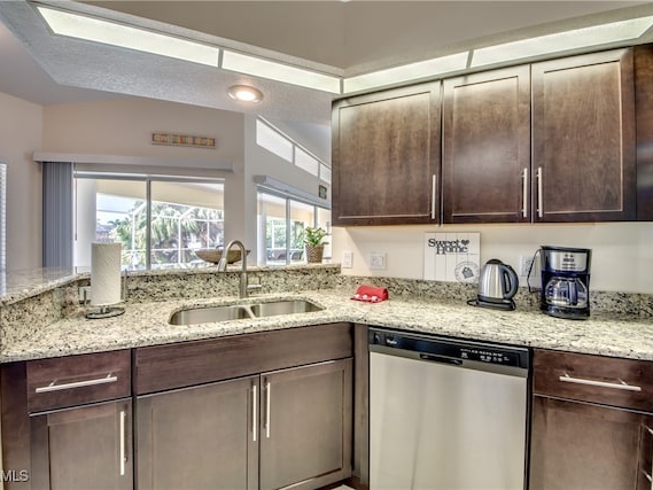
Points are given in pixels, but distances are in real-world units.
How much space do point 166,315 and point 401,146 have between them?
1.52 metres

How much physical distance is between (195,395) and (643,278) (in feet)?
7.10

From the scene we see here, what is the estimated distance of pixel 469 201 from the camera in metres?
1.64

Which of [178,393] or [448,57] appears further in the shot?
[448,57]

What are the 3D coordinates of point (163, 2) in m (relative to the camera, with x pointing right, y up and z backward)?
(-0.65, 0.96, -1.21)

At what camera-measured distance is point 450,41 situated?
4.70ft

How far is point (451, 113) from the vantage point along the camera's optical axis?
166 centimetres

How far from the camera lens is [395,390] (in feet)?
4.63

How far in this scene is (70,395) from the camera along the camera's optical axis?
3.41 ft

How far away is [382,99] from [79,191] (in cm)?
454

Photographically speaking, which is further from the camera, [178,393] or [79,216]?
[79,216]

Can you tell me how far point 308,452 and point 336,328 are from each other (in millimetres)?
585

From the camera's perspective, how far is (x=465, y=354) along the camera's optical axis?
4.23 feet

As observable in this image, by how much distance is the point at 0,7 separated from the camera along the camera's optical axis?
113cm

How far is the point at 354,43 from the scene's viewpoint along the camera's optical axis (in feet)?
4.93

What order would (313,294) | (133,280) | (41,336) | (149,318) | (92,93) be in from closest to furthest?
(41,336)
(149,318)
(133,280)
(313,294)
(92,93)

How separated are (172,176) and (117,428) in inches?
155

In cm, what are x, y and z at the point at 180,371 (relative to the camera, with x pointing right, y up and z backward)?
(-58, -50, -119)

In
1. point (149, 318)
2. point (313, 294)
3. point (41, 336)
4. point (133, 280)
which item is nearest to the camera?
point (41, 336)

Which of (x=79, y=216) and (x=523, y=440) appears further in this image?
(x=79, y=216)

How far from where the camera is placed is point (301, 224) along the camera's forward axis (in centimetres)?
672

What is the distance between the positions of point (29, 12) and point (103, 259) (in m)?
1.02

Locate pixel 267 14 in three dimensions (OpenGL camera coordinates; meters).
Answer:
(-0.25, 0.99, -1.31)
